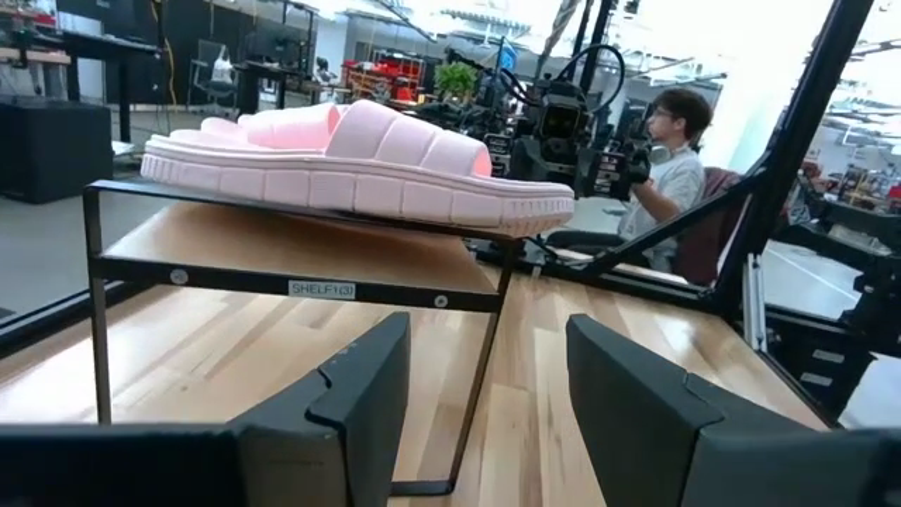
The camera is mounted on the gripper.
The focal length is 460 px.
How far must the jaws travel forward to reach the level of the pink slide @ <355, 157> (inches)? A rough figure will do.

5 in.

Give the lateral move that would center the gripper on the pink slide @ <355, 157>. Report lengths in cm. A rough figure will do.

6 cm left.

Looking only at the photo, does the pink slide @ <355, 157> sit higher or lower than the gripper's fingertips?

Higher.

